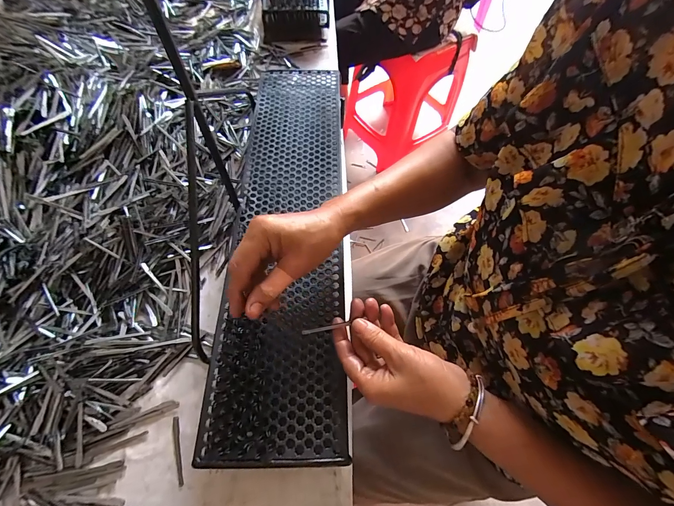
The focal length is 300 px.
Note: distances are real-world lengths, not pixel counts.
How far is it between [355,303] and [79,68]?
58.6 centimetres

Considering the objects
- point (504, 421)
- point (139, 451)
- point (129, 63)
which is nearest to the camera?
point (504, 421)

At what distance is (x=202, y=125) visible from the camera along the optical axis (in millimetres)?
302

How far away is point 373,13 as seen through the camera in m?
0.91

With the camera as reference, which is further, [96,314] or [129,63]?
[129,63]

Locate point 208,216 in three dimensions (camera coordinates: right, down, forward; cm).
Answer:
(-19.6, -5.6, 46.1)

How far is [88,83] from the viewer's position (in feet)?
1.57

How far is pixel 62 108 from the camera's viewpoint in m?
0.43

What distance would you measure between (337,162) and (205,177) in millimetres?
223

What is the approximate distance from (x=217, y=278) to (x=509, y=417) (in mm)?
375

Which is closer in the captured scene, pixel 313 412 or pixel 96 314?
pixel 313 412

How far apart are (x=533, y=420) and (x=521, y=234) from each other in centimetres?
16.3

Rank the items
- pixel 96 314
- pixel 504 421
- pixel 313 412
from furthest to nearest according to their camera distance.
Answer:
pixel 96 314 → pixel 313 412 → pixel 504 421

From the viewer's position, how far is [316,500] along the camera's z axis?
313mm

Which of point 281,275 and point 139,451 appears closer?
point 281,275

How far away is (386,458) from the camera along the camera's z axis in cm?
38.3

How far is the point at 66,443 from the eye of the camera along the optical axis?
12.97 inches

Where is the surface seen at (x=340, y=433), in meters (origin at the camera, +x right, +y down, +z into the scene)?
(0.003, 0.172, 0.287)

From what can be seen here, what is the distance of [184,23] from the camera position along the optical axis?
74.4 cm

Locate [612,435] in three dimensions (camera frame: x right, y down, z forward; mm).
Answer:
(179, 118, 196)

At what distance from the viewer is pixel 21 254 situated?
1.231 feet

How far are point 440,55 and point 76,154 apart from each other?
1.04 meters

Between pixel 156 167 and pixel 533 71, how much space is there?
1.632ft
